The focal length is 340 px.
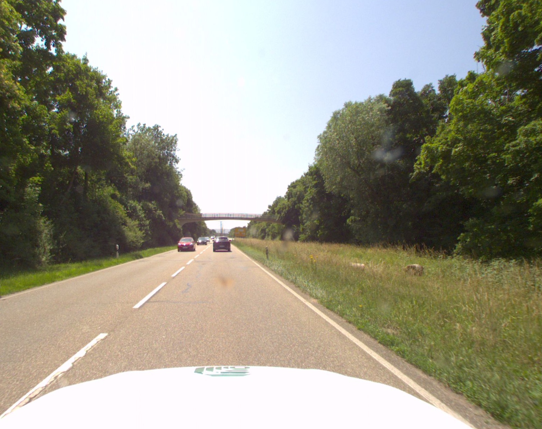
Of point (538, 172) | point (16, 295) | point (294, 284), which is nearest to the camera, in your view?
point (16, 295)

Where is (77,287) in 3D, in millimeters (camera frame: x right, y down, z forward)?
(-5929, 2184, 9540)

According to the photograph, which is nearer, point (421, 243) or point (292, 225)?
point (421, 243)

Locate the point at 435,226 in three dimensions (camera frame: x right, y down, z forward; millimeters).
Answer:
(13632, 1127, 31901)

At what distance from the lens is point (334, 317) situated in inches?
253

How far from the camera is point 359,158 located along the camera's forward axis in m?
31.4

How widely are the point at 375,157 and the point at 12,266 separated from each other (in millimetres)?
27242

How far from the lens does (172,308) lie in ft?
22.7

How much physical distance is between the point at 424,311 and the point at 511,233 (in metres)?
13.8

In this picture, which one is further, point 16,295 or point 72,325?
point 16,295

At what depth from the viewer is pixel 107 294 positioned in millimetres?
8493

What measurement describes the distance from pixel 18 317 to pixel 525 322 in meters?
8.30

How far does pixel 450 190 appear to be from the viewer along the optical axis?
30.2 m

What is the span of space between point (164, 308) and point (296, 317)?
9.04 ft

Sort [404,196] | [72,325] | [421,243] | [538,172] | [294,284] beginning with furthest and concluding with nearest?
[421,243]
[404,196]
[538,172]
[294,284]
[72,325]

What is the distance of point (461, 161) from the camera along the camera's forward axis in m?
18.5

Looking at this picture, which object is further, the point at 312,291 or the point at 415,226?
the point at 415,226

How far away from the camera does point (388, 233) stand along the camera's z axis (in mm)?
33035

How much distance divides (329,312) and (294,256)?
11.7 meters

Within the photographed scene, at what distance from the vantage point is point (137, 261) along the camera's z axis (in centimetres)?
2057

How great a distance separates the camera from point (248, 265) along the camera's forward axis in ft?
58.6

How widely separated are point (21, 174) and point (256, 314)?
2208 cm

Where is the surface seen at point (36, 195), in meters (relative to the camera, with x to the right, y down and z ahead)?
(-14.47, -1.19, 19.19)
